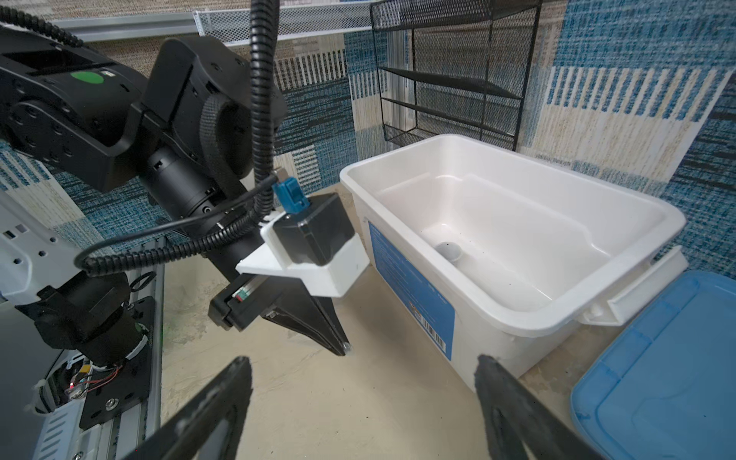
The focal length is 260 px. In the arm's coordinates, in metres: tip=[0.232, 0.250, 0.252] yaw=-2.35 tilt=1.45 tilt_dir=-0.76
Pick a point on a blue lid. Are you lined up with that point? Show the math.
Blue lid: pixel (653, 400)
Going straight down, the gripper lands: below the picture
Offset right in the picture ~ 0.283 m
Offset up in the picture ~ 0.080 m
Picture right, in the arm's axes = (cos(yaw), sin(yaw)) = (cos(-2.35), sin(-2.35)) = (-0.703, -0.711)
Picture up, in the arm's axes = (-sin(yaw), cos(yaw)) = (0.711, -0.703)
Move = offset right * picture right + offset up * picture up = 0.283 * (-0.703, -0.711) + 0.080 * (0.711, -0.703) = (-0.142, -0.257) m
Target = tip + move = (0.232, 0.250) + (-0.142, -0.257) = (0.090, -0.007) m
Length of the move = sqrt((-0.142)**2 + (-0.257)**2) = 0.294 m
Lined up (within 0.02 m)? 0.294 >= 0.02, so no
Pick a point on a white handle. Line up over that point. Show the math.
White handle: pixel (637, 294)
Going straight down, the gripper lands: below the picture
Offset right in the picture ~ 0.190 m
Offset up in the picture ~ 0.077 m
Picture right, in the arm's axes = (cos(yaw), sin(yaw)) = (cos(-2.35), sin(-2.35)) = (-0.703, -0.711)
Picture up, in the arm's axes = (-sin(yaw), cos(yaw)) = (0.711, -0.703)
Move = offset right * picture right + offset up * picture up = 0.190 * (-0.703, -0.711) + 0.077 * (0.711, -0.703) = (-0.079, -0.189) m
Target = tip + move = (0.232, 0.250) + (-0.079, -0.189) = (0.153, 0.061) m
Length of the move = sqrt((-0.079)**2 + (-0.189)**2) = 0.205 m
Lined up before the move (within 0.02 m)? 0.205 >= 0.02, so no
